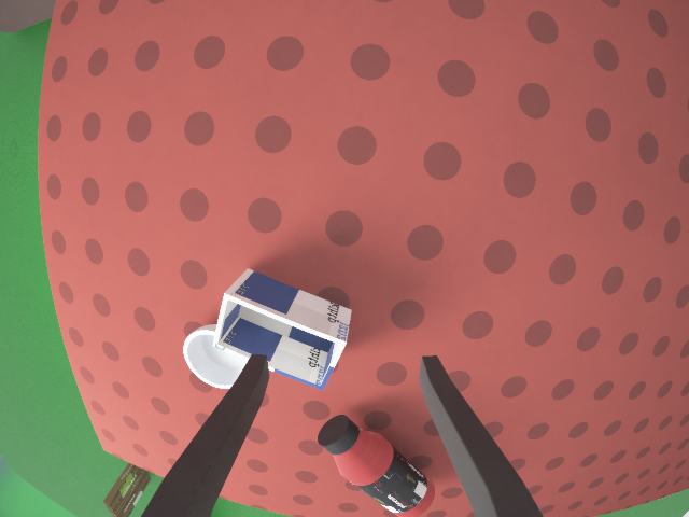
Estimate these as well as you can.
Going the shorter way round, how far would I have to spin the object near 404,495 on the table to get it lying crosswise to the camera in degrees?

53°

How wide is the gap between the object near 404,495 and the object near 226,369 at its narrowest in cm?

7.0 centimetres

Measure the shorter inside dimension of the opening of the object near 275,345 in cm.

3.4 centimetres

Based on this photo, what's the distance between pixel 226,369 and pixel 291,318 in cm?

10.2 centimetres

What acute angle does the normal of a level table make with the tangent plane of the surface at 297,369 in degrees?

0°

